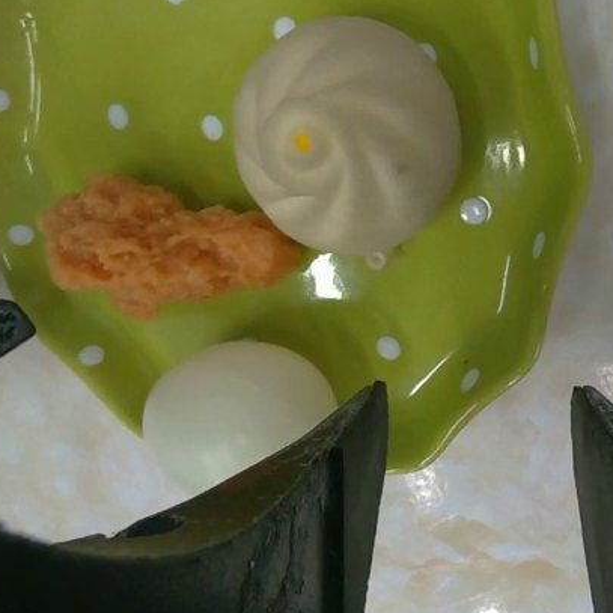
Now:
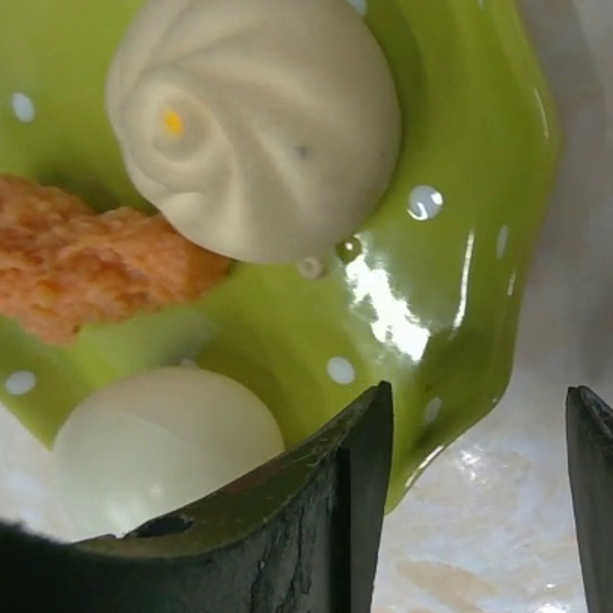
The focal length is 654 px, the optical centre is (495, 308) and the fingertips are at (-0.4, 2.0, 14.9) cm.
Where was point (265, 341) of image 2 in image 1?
[323, 322]
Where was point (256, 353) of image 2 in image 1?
[313, 332]
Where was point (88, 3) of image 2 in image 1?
[191, 35]
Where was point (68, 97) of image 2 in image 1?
[162, 111]
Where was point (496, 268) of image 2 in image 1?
[532, 267]
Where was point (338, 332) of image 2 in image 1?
[392, 315]
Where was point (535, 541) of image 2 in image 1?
[540, 494]
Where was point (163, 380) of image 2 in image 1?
[233, 351]
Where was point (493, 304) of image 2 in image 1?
[529, 296]
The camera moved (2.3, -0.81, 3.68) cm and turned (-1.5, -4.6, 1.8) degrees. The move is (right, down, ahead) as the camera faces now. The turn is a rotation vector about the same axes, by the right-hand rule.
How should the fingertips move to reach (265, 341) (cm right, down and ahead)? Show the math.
In image 1: (323, 322)
Lens distortion: small
Corrected for the turn = (323, 322) rotated by (1.5, 4.6, -1.8) degrees = (378, 309)
Shift in x = 378 - 265 = 113 px
Pixels from centre = 378 - 495 = -117 px
Depth = (focal length * move right - pixels from centre * move ahead) / shift = (654 * 2.3 - (-117) * 3.68) / 113 = (1504.2 - (-430.56)) / 113 = 1934.76 / 113 = 17.1 cm
Right of the camera = (x - centre x) * depth / focal length = (265 - 495) * 17.1 / 654 = -6.0 cm
Down from the camera = (y - centre y) * depth / focal length = (341 - 308) * 17.1 / 654 = 0.9 cm
From the fingertips = (right, down, depth) - fingertips = (-6.0, 0.9, 17.1) - (-0.4, 2.0, 14.9) = (-5.6, -1.1, 2.2) cm
Between the fingers? no
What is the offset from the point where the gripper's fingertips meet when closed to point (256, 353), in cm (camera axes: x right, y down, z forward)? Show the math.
In image 1: (313, 332)
Lens distortion: small
Corrected for the turn = (313, 332) rotated by (1.5, 4.6, -1.8) degrees = (369, 319)
Shift in x = 369 - 256 = 113 px
Pixels from centre = 369 - 495 = -126 px
Depth = (focal length * move right - pixels from centre * move ahead) / shift = (654 * 2.3 - (-126) * 3.68) / 113 = (1504.2 - (-463.68)) / 113 = 1967.88 / 113 = 17.4 cm
Right of the camera = (x - centre x) * depth / focal length = (256 - 495) * 17.4 / 654 = -6.4 cm
Down from the camera = (y - centre y) * depth / focal length = (353 - 308) * 17.4 / 654 = 1.2 cm
From the fingertips = (right, down, depth) - fingertips = (-6.4, 1.2, 17.4) - (-0.4, 2.0, 14.9) = (-6.0, -0.8, 2.5) cm
Between the fingers? no
